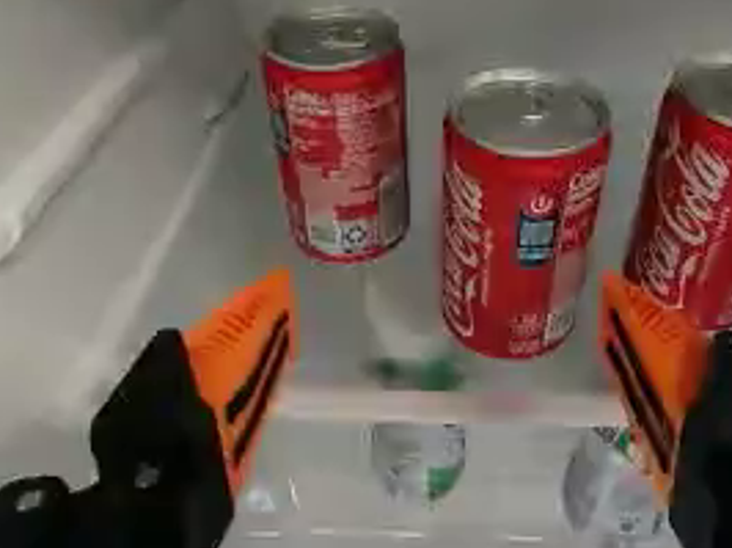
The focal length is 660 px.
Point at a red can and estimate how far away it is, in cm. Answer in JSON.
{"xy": [526, 133], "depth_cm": 21.3}
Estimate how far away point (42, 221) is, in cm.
23.2
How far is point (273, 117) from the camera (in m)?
0.268
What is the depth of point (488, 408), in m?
0.251
